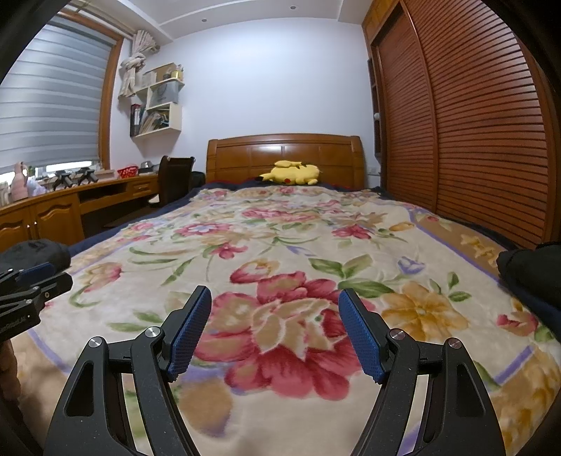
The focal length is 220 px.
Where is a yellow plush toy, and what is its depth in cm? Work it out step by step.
Position in the image: (289, 173)
Edges: (271, 170), (318, 175)
Apparent size = √((318 − 271)² + (175 − 170)²) = 47 px
Real size ≈ 38.5 cm
Distance = focal length × real size ÷ apparent size = 220 × 38.5 ÷ 47 = 180.2 cm
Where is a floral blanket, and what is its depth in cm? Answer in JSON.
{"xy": [273, 380], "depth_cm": 18.1}
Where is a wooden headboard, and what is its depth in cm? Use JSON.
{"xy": [236, 160], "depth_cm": 191.5}
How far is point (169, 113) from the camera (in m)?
1.72
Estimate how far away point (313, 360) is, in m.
0.21
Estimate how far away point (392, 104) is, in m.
1.21
